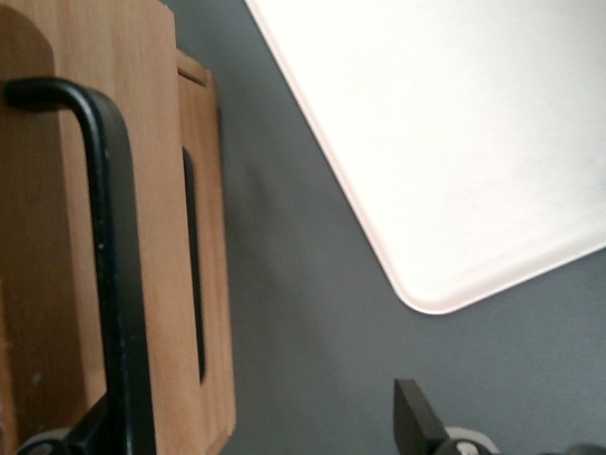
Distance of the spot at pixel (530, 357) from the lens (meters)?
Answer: About 0.358 meters
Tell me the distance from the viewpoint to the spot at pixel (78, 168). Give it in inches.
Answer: About 6.2 inches
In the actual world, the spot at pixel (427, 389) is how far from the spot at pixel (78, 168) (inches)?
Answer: About 13.3 inches
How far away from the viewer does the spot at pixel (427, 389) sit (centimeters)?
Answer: About 37.9 centimeters
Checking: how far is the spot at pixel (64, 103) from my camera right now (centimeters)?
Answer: About 12.3 centimeters
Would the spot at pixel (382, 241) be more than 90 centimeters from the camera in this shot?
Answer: No
